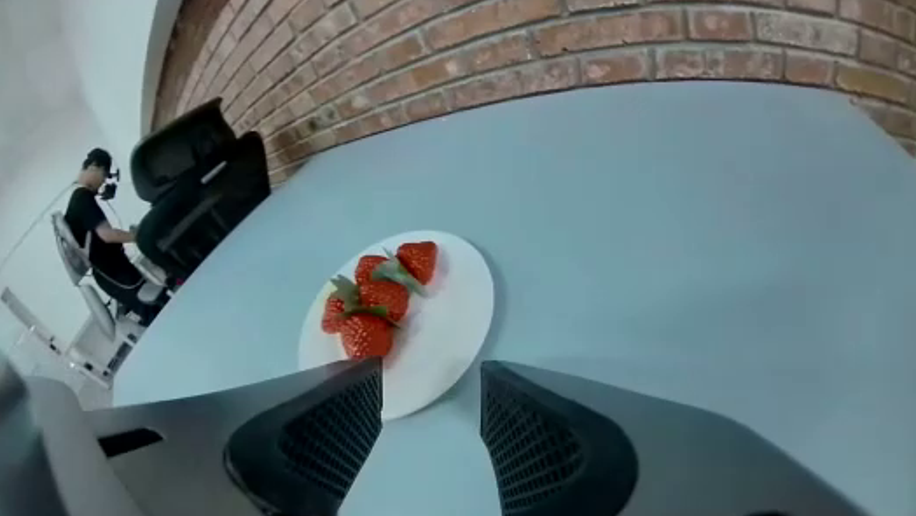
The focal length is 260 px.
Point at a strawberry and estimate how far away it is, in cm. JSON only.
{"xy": [367, 336], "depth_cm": 15.0}
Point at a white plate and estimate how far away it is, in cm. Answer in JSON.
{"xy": [441, 333], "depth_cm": 15.4}
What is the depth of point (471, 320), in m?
0.151
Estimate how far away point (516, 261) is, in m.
0.183
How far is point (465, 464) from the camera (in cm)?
10.1
